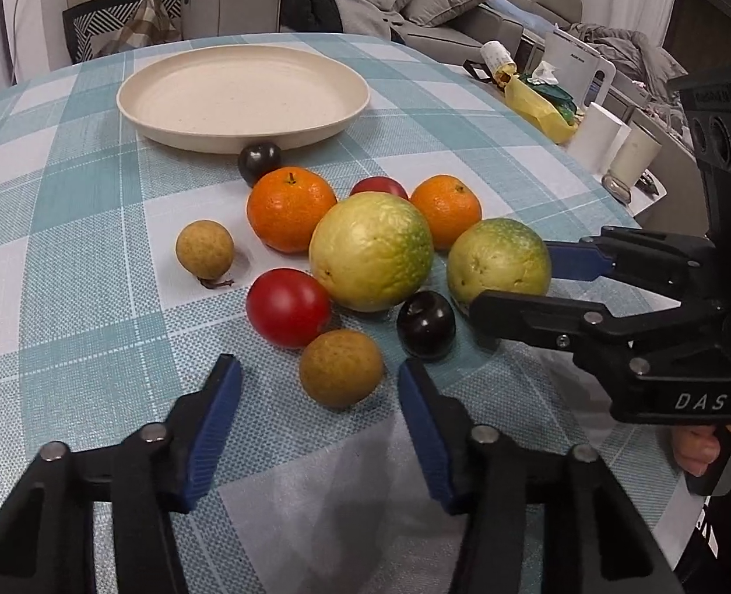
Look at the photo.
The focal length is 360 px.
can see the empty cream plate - YES
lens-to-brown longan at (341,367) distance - 129mm
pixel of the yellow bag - (539,104)
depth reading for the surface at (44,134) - 213mm
